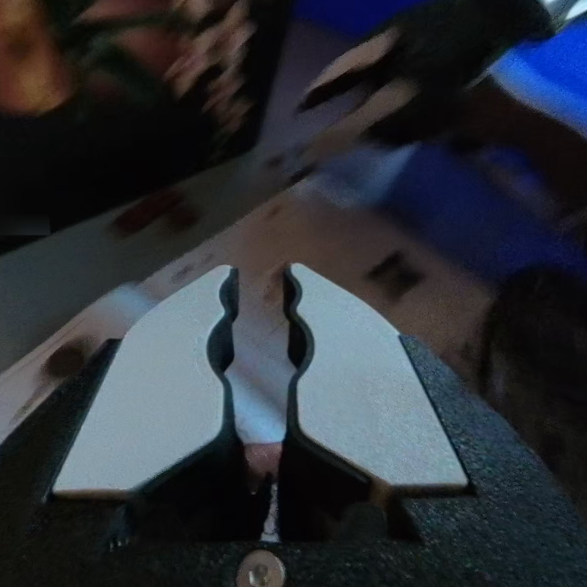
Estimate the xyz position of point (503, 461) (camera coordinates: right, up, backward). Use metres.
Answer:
(0.034, -0.028, -0.070)

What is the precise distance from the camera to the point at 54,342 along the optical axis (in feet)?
0.66

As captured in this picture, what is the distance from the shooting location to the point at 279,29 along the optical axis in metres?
0.28

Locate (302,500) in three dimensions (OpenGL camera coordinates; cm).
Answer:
(0.3, -9.8, -19.0)

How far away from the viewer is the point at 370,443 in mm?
71

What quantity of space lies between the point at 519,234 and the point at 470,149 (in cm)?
10.5

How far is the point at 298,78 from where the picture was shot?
0.46 meters

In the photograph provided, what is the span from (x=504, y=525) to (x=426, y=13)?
0.34 metres

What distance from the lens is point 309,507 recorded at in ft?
0.62

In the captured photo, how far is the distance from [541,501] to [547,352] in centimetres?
26.7

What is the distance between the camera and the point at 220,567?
0.163ft

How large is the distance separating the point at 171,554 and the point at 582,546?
0.184 feet

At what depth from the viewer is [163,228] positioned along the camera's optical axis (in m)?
0.27

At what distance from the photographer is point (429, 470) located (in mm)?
68

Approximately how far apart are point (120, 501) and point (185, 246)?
0.22 m

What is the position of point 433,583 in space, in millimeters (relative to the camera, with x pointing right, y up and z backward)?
(17, -35, -50)

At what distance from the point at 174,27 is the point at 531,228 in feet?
1.20

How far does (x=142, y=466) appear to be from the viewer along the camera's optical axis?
65 mm
